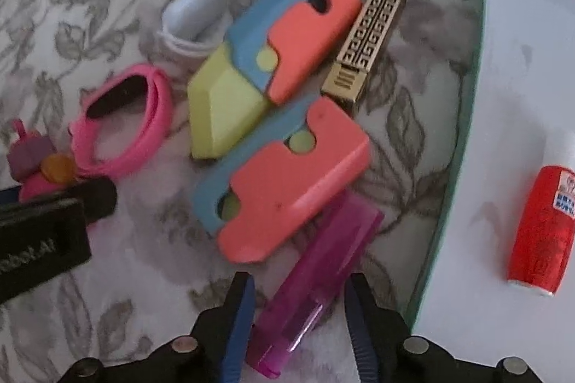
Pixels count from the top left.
If this image were projected onto a thin screen and watched from behind the screen, would the purple translucent tube @ (318, 278) appear to the left or right of the red bottle @ (545, 213)?
Right
Which side of the red bottle @ (545, 213), left or right from the camera's view, is farther from the purple translucent tube @ (318, 278) for a hand to reach in?
Right
Between saying the teal-rimmed tray @ (449, 202) is on the photo's right and saying it is on the photo's left, which is accurate, the first or the second?
The first
